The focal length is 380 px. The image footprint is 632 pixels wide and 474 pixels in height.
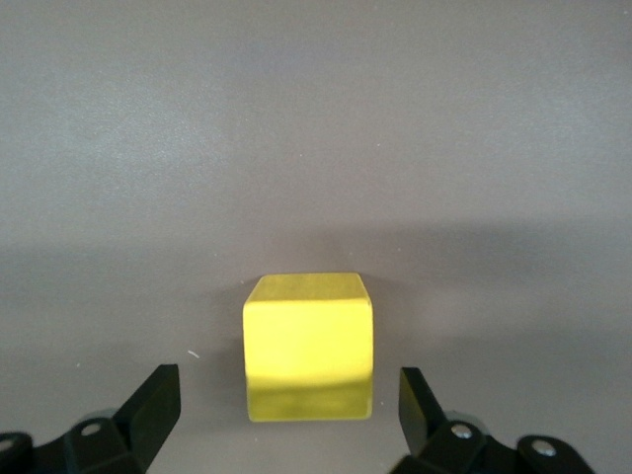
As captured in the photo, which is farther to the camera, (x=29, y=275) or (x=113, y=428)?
(x=29, y=275)

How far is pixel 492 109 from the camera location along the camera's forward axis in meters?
0.181

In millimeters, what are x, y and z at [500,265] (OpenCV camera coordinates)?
(91, 13, 191)

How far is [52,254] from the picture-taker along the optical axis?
19.1 centimetres

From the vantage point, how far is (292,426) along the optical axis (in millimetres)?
204

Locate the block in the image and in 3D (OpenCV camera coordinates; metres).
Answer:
(308, 346), at (-0.004, 0.040, 0.143)

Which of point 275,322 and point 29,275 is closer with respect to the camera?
point 275,322

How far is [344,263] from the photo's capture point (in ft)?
0.627

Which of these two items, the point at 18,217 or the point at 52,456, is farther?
the point at 18,217

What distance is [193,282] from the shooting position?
193 millimetres

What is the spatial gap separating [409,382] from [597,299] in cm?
12.7

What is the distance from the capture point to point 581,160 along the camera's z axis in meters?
0.184

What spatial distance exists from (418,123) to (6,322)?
0.232 m

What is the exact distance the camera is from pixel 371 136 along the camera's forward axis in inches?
7.20

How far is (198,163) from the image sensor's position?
185 millimetres

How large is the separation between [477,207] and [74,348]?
218 millimetres

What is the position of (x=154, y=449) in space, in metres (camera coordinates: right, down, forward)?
(-0.055, 0.071, 0.127)

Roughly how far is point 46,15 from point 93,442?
18.7 centimetres
